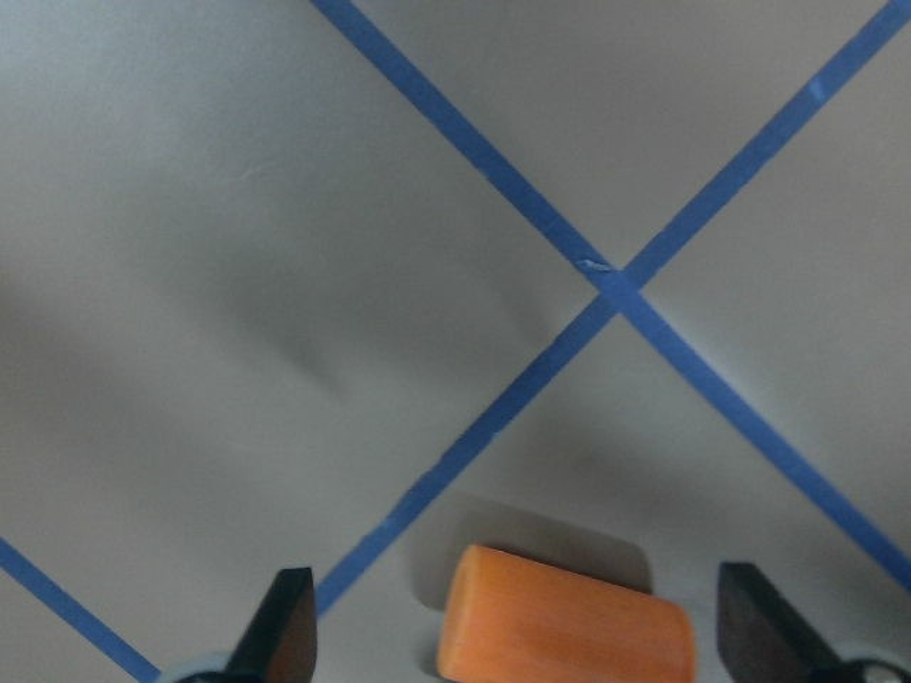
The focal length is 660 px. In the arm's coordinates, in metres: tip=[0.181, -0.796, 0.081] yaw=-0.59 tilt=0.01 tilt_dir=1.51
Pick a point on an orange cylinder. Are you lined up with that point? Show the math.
Orange cylinder: pixel (527, 622)
Spot straight below the gripper: (495, 468)
Error right in the picture ~ 0.010 m
Error up in the picture ~ -0.043 m
Picture right, in the arm's axes = (cos(yaw), sin(yaw)) = (cos(-0.59), sin(-0.59)) = (0.831, -0.556)
Picture up, in the arm's axes = (-sin(yaw), cos(yaw)) = (0.556, 0.831)
Move = error right * picture right + error up * picture up = 0.010 * (0.831, -0.556) + (-0.043) * (0.556, 0.831) = (-0.016, -0.041) m
Target = tip + move = (0.181, -0.796) + (-0.016, -0.041) = (0.165, -0.837) m
Length of the move = sqrt((-0.016)**2 + (-0.041)**2) = 0.044 m
Lined up (within 0.02 m)? 0.044 >= 0.02, so no
